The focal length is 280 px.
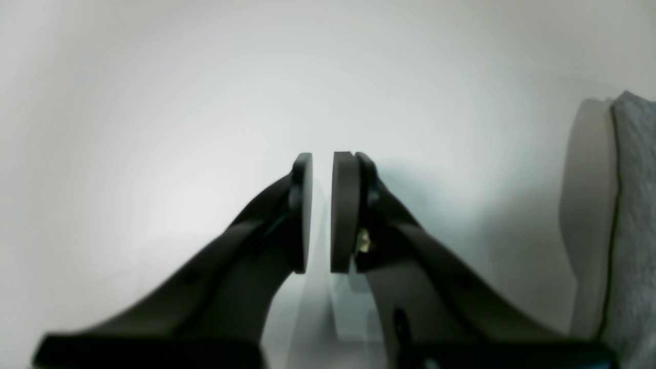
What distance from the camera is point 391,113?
0.16 metres

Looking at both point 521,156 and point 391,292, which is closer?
point 391,292

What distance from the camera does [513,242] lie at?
0.15m

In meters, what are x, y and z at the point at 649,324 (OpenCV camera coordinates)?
(0.154, 0.067, 0.132)

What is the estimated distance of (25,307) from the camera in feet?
0.45

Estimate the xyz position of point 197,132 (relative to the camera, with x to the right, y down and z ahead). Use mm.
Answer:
(-77, -31, 157)

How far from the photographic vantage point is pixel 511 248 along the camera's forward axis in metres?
0.15

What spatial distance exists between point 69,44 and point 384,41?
0.627ft

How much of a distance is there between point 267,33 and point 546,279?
21.2 cm

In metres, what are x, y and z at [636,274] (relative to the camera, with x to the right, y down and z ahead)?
(0.155, 0.045, 0.139)

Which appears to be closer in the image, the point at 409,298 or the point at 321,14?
the point at 409,298

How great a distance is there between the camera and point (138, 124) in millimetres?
157

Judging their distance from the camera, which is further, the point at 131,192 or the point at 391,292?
the point at 131,192

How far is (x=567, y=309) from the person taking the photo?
14.4cm

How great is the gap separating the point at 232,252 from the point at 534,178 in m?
0.17

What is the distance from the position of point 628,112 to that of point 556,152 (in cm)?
5.0

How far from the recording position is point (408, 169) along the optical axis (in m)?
0.16

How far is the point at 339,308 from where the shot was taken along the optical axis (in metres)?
0.14

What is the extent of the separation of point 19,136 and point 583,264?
1.054ft

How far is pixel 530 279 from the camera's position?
0.15 metres

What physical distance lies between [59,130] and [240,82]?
0.10 meters
